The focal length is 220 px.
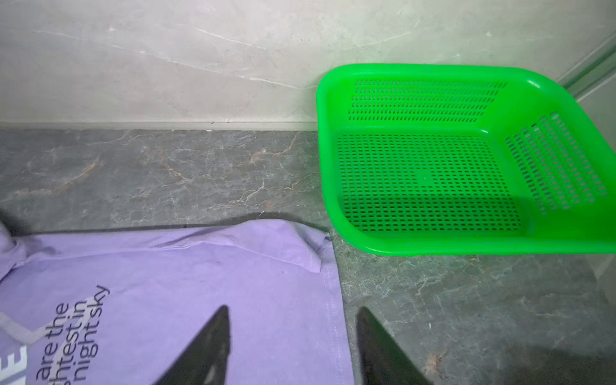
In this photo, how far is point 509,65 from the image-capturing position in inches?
13.18

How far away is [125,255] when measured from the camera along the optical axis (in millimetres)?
298

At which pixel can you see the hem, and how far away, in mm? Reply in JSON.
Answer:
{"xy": [329, 300], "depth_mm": 284}

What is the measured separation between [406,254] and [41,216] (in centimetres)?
49.6

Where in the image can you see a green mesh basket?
(467,248)

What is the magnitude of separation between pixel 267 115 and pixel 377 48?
198 millimetres

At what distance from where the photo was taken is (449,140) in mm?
391

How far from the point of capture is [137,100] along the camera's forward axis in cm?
36.4

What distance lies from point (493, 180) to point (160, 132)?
57.6 centimetres

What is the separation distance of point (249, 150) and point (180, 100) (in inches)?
5.54

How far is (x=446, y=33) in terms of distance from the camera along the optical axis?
291 mm

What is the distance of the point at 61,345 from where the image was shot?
255 mm

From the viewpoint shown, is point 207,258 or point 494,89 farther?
point 494,89

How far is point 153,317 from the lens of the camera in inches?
10.61

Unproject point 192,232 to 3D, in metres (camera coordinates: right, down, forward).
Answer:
(-0.150, 0.054, 0.314)

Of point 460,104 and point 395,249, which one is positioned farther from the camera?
point 460,104

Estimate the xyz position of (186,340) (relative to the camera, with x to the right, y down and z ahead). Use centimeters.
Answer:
(-13.1, 16.8, 26.1)

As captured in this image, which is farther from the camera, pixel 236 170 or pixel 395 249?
pixel 236 170

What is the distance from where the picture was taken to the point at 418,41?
11.76 inches
